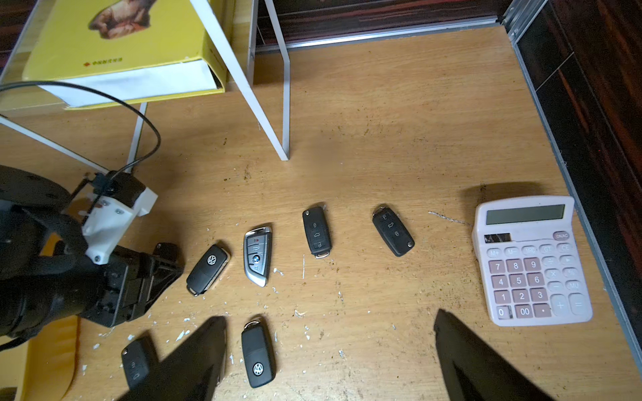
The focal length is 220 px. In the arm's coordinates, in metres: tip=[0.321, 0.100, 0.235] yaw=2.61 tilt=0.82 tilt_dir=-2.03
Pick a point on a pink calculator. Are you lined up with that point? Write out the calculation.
Pink calculator: at (531, 261)
Spot straight below the gripper: (339, 300)
Error right in the picture ≈ 0.238 m
Error up in the picture ≈ 0.045 m
Picture right, in the arm's axes = (cos(yaw), sin(yaw)) = (cos(2.61), sin(2.61)) = (-0.862, 0.507)
Picture up, in the arm's axes = (-sin(yaw), cos(yaw)) = (-0.507, -0.862)
Move = error right × picture right + error up × picture up = 0.238 × (-0.862, 0.507) + 0.045 × (-0.507, -0.862) = (-0.228, 0.082) m
New position = tip + move = (0.321, 0.100) + (-0.228, 0.082) = (0.093, 0.182) m
Distance to move = √((-0.228)² + 0.082²) = 0.242 m
Lined up (within 0.02 m)? 0.242 ≥ 0.02, so no
